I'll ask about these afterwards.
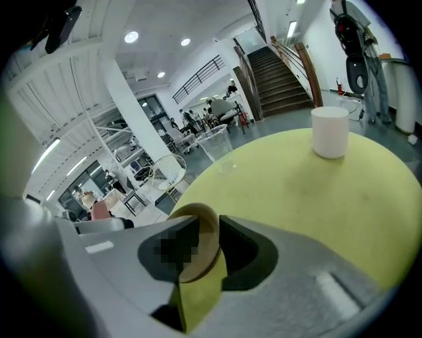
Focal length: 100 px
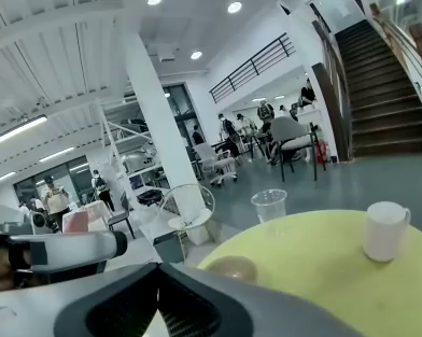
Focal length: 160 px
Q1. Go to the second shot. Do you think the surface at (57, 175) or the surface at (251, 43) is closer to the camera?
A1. The surface at (57, 175)

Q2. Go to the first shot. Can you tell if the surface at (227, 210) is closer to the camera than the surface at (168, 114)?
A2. Yes

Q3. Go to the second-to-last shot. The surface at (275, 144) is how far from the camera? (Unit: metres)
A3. Around 0.3 m

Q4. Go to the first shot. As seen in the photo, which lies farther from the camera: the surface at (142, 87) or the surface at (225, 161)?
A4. The surface at (142, 87)

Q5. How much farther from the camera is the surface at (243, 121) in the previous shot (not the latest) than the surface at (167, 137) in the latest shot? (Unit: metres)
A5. 0.5 m

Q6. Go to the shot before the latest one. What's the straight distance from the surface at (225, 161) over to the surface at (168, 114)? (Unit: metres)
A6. Around 7.5 m

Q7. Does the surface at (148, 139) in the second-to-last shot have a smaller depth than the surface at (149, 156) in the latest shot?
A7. Yes

